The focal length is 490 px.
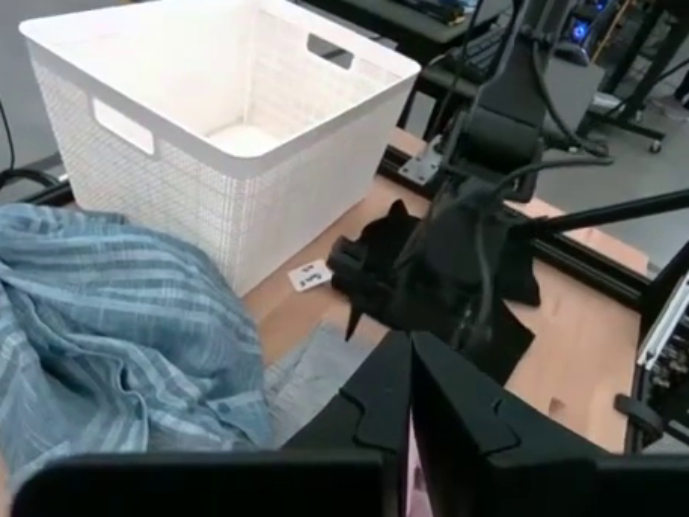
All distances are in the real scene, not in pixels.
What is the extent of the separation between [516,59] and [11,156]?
6.762ft

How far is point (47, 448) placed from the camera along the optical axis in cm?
33.9

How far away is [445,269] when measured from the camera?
0.394 m

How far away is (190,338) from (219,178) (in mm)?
139

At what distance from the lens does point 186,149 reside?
1.404 ft

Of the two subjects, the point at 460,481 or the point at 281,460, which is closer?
the point at 281,460

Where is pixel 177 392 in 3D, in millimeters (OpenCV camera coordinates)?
(-133, 107, 392)

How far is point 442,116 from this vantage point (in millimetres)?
1101

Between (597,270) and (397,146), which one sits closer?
(597,270)

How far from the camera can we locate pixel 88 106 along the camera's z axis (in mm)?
474

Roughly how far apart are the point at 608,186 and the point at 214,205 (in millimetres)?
3075

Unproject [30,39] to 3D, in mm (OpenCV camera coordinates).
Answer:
(-296, -206, 467)

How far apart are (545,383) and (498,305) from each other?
0.123 m

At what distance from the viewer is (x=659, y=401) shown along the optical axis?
780mm

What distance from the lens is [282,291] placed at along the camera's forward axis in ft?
1.978

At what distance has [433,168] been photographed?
86.0 centimetres

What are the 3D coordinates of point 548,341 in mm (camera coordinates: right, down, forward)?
(273, 111, 644)

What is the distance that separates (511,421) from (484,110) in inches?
15.68

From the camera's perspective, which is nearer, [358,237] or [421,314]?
[421,314]

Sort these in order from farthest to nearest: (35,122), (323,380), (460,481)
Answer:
(35,122) > (323,380) > (460,481)

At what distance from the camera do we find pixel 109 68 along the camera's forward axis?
0.578 m

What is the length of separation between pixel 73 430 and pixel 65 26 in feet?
1.346

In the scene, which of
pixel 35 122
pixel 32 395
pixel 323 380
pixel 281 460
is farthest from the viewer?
pixel 35 122
